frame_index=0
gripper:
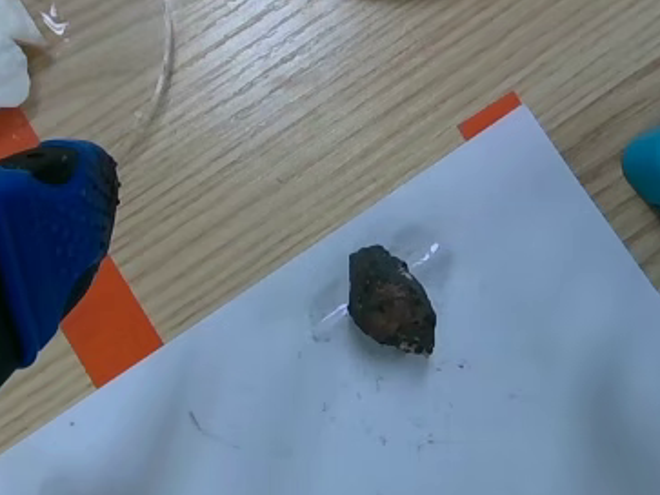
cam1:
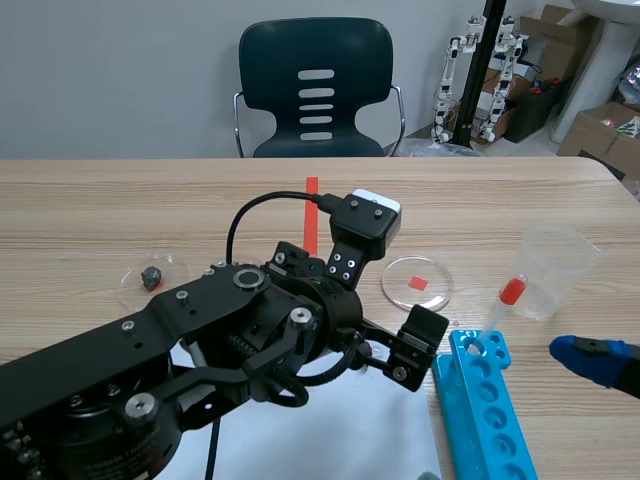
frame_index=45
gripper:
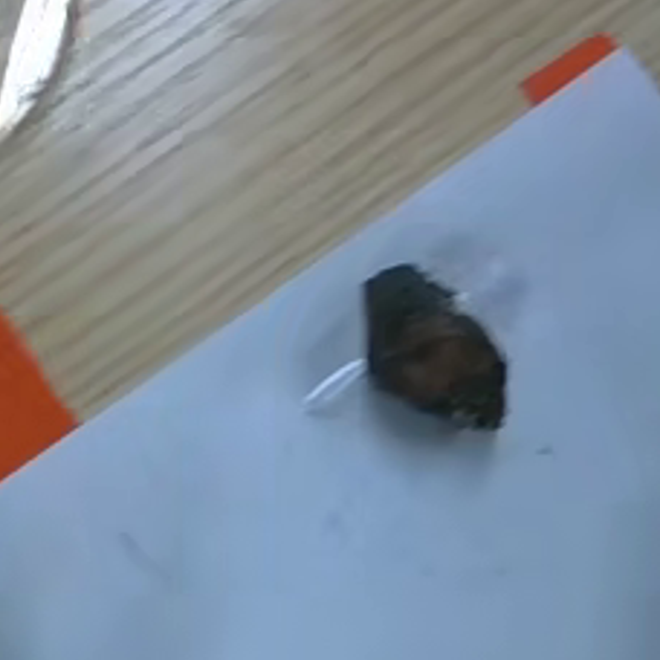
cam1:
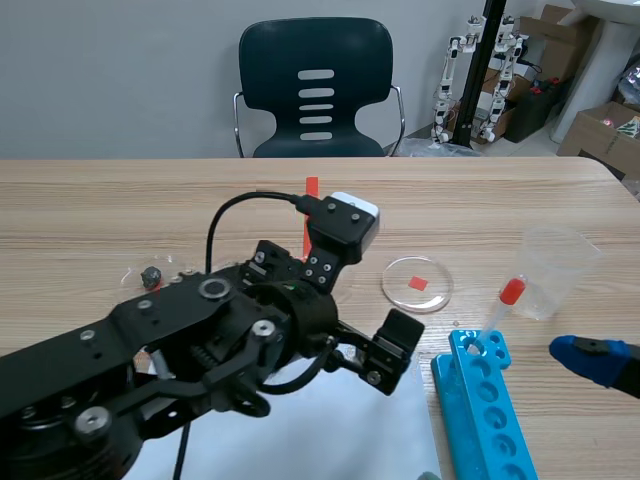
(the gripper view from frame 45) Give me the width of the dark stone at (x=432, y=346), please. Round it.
Somewhere near 2 cm.
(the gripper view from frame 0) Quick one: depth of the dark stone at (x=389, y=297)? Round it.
Estimated at 17 cm.
